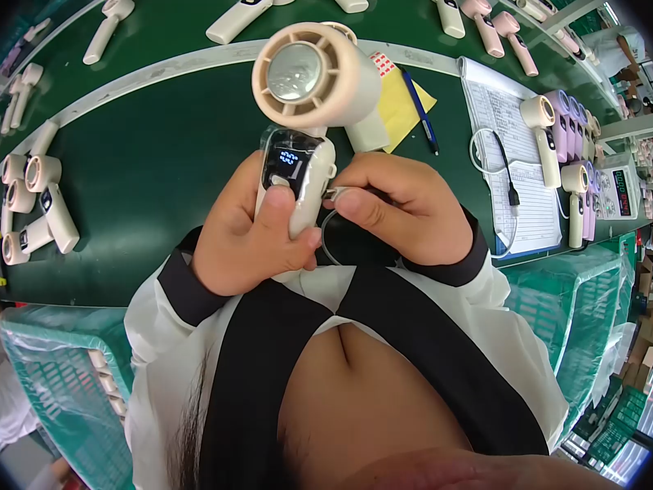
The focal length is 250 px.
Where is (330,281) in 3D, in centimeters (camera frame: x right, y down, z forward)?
(0.3, 3.1, 21.5)

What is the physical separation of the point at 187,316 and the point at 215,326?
1.12 inches

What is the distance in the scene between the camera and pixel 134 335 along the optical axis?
0.196m

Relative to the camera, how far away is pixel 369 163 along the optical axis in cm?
14.3

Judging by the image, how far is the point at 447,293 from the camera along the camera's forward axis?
0.196 meters

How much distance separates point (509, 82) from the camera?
0.923ft

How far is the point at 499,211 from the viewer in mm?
299

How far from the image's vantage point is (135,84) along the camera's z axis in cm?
22.0

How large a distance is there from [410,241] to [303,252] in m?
0.065

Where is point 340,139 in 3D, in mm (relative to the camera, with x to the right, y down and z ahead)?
(16, -116, 261)

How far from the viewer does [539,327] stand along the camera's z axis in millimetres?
348

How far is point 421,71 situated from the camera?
27.4cm

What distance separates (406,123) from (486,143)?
0.446 feet

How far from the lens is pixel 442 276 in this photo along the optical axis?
20.0 cm

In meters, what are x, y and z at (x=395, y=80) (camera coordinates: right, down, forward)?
(0.093, -0.216, 0.270)

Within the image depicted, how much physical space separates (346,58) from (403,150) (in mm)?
214
